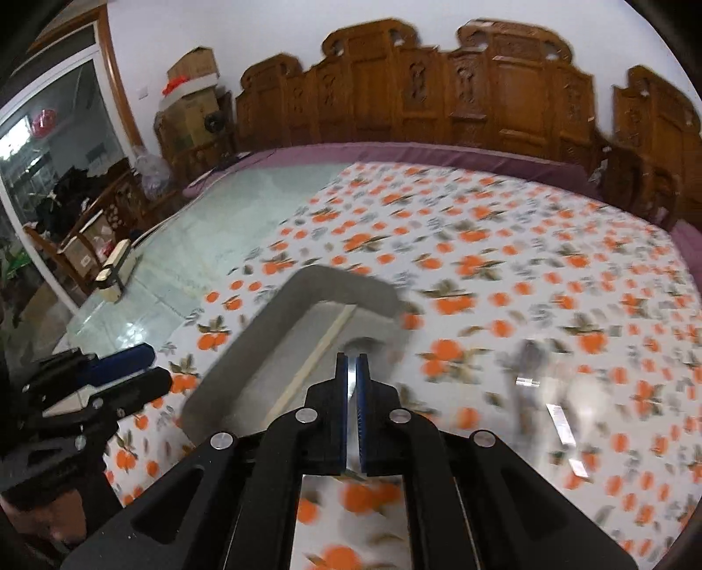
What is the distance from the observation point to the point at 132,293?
450mm

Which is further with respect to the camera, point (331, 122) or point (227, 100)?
point (227, 100)

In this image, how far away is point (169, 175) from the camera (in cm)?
138.7

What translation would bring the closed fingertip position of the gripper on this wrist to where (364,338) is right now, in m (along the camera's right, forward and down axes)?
(0.014, 0.134, 0.005)

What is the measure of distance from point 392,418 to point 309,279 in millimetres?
221

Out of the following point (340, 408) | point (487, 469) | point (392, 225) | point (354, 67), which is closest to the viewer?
point (487, 469)

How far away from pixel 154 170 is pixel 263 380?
1888 millimetres

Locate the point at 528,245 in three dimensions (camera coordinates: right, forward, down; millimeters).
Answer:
(254, 318, -72)

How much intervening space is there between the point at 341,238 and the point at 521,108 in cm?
104.1

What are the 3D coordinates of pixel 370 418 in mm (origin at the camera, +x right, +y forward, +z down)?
(7, 80, 39)

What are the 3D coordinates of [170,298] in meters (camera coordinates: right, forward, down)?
(-0.313, 0.398, 0.005)

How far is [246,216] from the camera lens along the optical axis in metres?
0.55

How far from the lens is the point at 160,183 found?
1.35 meters

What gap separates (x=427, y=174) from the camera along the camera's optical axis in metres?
0.52

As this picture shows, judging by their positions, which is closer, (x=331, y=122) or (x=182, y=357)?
(x=182, y=357)

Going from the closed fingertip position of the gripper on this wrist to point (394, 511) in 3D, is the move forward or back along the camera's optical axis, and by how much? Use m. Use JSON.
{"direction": "forward", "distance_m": 0.022}

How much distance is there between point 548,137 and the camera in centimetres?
73.1

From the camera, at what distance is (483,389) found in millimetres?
206

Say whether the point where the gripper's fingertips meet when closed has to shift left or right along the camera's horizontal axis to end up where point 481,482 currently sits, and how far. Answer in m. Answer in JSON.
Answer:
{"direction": "right", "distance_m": 0.032}

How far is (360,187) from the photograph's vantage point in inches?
20.46

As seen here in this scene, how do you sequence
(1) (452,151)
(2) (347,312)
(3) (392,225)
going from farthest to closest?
(1) (452,151) → (3) (392,225) → (2) (347,312)

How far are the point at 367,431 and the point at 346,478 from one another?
0.14 m

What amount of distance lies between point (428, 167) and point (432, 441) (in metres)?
0.61

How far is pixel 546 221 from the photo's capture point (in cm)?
34.8

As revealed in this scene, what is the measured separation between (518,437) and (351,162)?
3.422ft

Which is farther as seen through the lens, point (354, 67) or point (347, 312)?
point (354, 67)

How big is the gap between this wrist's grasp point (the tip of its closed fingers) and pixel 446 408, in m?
0.12
